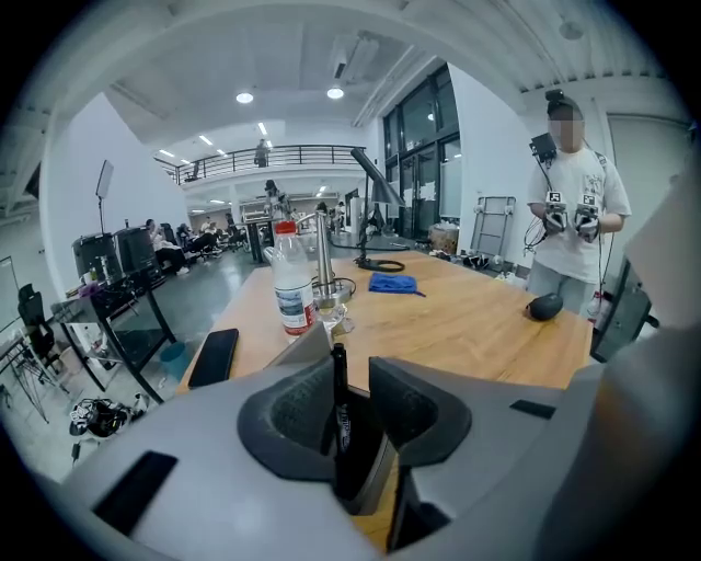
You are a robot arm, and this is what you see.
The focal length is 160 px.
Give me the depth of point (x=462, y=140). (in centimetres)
About 206.4 cm.
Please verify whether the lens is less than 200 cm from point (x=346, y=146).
No.
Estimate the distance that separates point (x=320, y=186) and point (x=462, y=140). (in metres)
About 4.353 m.
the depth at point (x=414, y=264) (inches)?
About 30.9 in.
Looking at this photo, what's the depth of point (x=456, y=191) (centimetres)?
About 290.5 cm.
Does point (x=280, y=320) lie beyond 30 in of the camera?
No.
